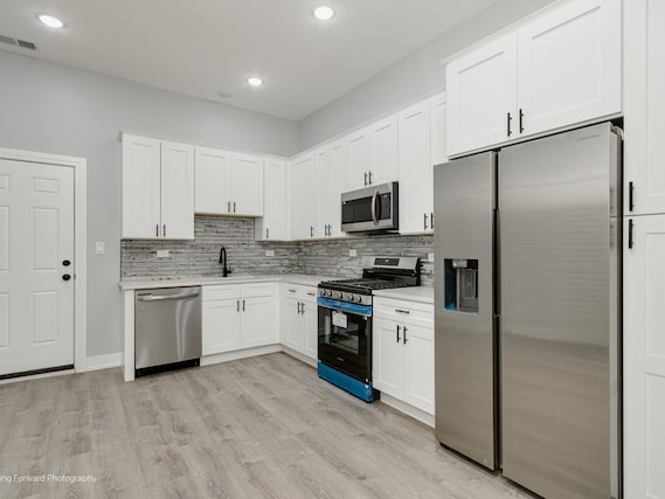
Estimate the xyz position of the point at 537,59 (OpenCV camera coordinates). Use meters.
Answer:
(1.09, -1.01, 1.97)

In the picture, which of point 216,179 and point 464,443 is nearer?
point 464,443

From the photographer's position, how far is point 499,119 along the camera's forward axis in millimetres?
2153

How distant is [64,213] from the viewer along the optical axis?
395 centimetres

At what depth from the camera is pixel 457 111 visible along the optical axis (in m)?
2.40

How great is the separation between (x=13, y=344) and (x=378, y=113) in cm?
442

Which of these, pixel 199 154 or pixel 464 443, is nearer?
pixel 464 443

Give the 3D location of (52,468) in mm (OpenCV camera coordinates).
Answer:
(-1647, 1285, 2225)

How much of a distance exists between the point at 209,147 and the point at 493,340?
12.2ft

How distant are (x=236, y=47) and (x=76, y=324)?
328 centimetres

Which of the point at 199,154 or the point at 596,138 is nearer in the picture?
the point at 596,138

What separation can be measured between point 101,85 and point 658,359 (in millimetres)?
5229

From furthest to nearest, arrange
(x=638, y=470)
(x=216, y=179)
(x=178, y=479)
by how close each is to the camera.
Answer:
(x=216, y=179), (x=178, y=479), (x=638, y=470)

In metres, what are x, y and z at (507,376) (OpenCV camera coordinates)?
(0.96, 0.70, 2.02)

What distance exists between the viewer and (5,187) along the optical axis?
3688mm

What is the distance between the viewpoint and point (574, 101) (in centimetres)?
182

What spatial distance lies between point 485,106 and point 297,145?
3772 mm

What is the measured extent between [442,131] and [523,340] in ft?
5.46

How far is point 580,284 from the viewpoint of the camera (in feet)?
5.66

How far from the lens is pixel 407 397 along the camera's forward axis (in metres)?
2.78

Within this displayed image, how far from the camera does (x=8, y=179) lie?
3703 millimetres

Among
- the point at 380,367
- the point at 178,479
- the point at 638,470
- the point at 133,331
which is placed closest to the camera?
the point at 638,470

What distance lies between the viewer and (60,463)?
2270mm
